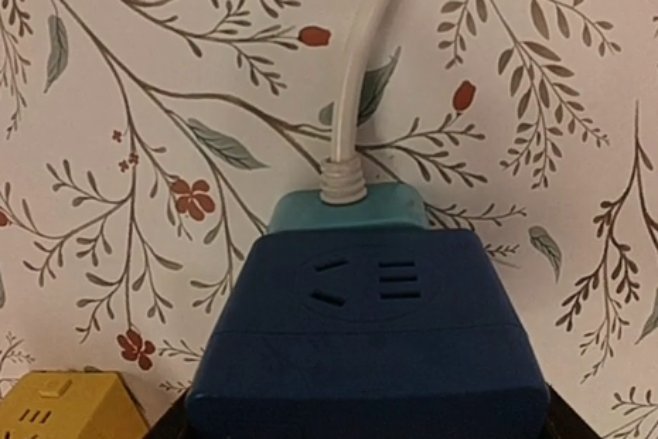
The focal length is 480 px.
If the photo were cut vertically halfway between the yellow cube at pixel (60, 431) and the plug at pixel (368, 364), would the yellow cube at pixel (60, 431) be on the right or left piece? left
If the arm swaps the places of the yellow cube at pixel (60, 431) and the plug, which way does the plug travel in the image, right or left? left
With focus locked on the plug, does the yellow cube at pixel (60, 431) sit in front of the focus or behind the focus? behind the focus
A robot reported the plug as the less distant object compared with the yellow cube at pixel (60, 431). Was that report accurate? yes
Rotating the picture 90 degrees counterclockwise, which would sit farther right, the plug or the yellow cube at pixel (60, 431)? the yellow cube
